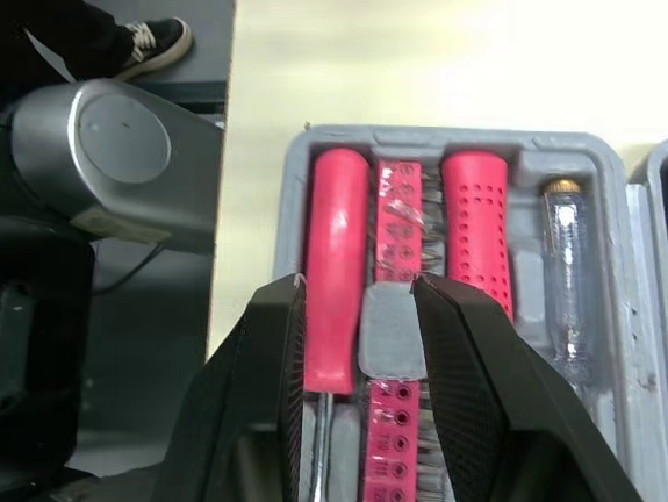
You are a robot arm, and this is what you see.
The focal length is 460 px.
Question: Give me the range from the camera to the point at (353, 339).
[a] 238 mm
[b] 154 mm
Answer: b

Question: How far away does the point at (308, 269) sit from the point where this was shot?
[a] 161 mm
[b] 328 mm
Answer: a

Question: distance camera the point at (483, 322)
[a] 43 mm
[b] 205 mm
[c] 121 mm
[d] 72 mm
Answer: d

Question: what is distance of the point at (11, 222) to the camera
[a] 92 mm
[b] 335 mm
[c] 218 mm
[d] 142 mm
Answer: c

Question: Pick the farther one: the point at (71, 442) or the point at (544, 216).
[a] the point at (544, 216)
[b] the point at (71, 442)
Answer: b

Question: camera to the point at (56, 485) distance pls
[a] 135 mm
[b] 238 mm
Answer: b

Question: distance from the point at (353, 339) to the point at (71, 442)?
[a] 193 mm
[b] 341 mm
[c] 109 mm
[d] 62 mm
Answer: a

